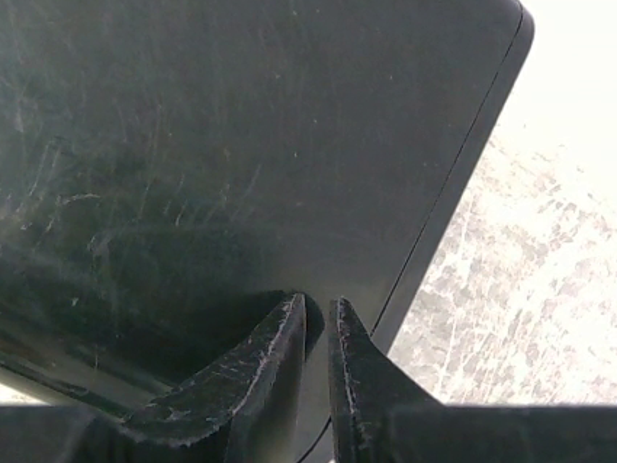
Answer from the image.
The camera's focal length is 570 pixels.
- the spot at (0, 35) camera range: 5 inches
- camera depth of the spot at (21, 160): 5 inches
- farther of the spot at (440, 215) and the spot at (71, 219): the spot at (440, 215)
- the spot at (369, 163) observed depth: 6 inches
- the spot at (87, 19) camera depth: 5 inches
